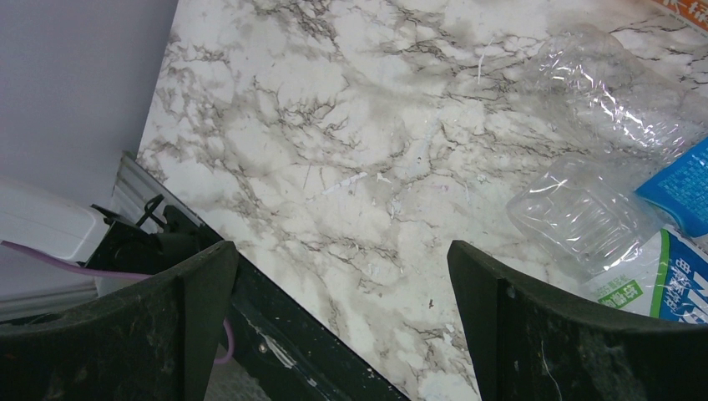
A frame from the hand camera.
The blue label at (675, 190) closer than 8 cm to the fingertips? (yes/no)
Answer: no
